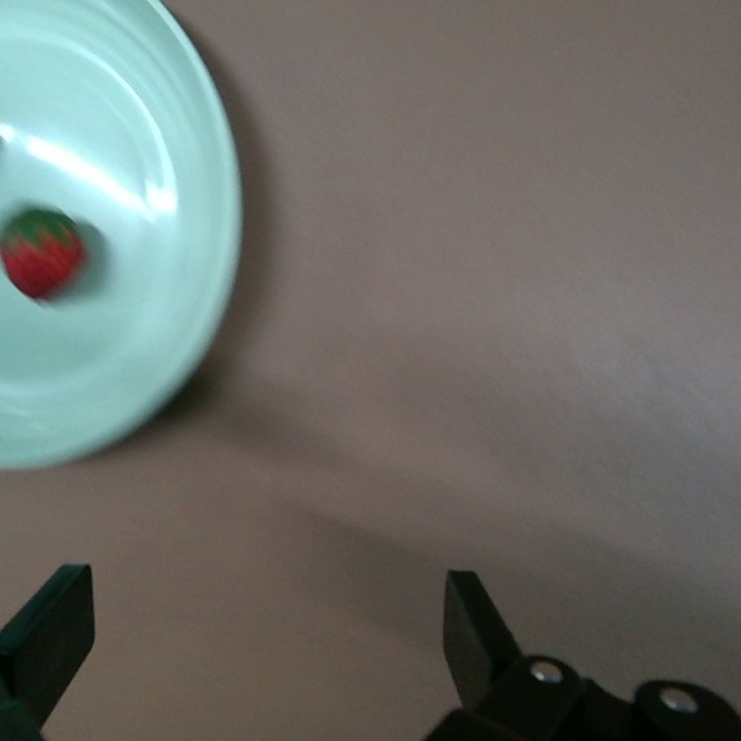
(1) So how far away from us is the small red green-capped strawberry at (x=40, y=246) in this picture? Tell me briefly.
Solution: The camera is separated from the small red green-capped strawberry at (x=40, y=246) by 0.216 m.
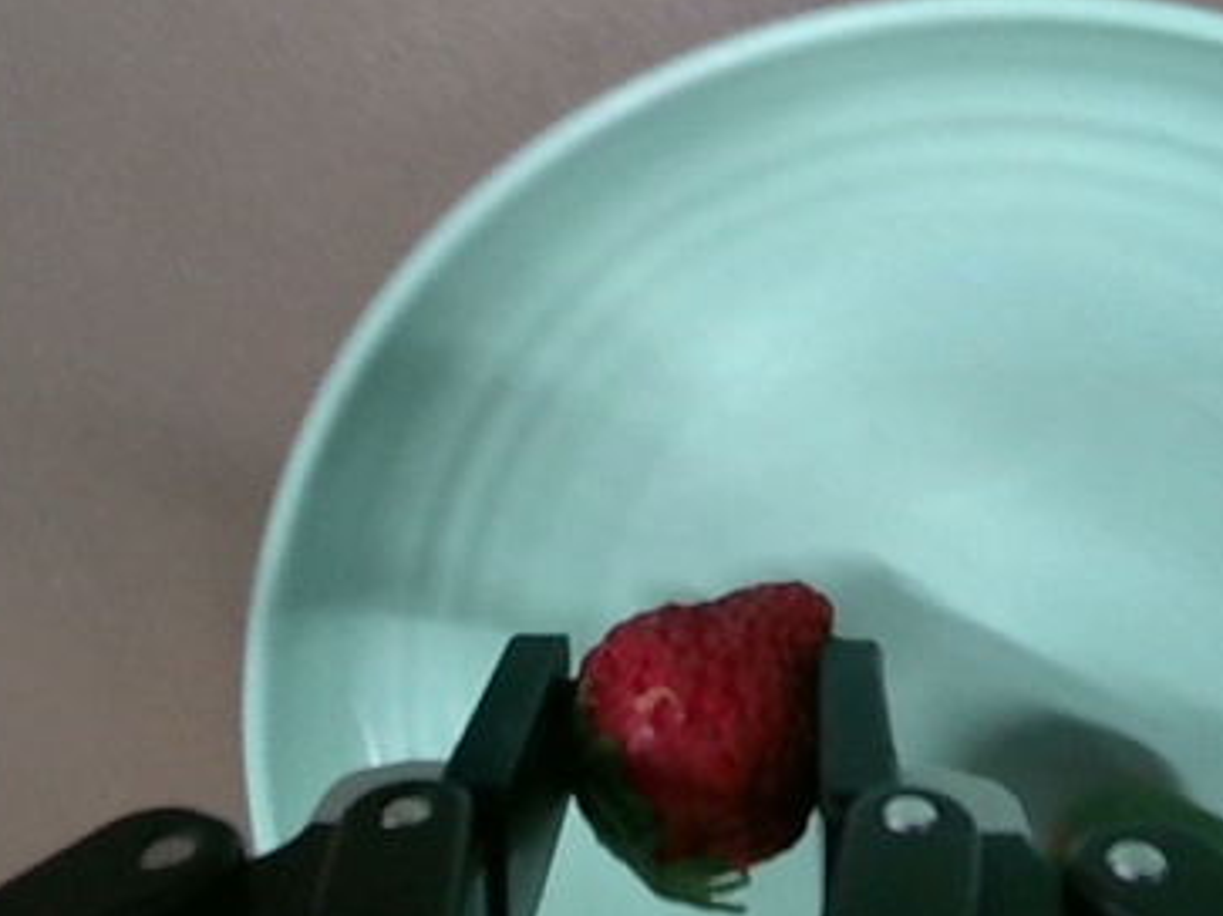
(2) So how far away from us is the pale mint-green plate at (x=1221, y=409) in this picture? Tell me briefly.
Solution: The camera is separated from the pale mint-green plate at (x=1221, y=409) by 0.171 m.
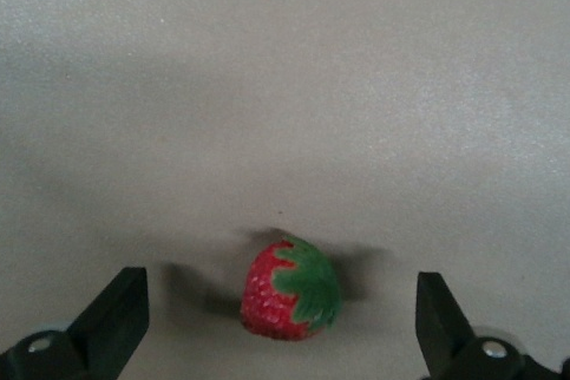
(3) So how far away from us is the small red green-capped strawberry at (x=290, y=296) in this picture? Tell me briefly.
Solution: The camera is separated from the small red green-capped strawberry at (x=290, y=296) by 0.143 m.
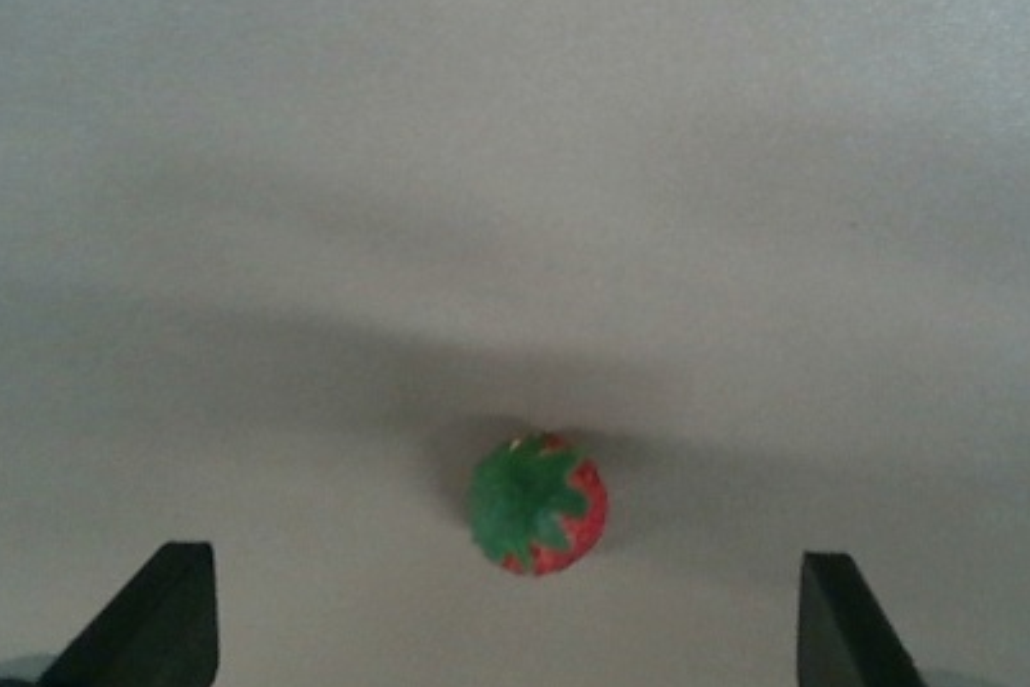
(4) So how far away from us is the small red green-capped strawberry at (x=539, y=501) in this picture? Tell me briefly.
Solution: The camera is separated from the small red green-capped strawberry at (x=539, y=501) by 0.213 m.
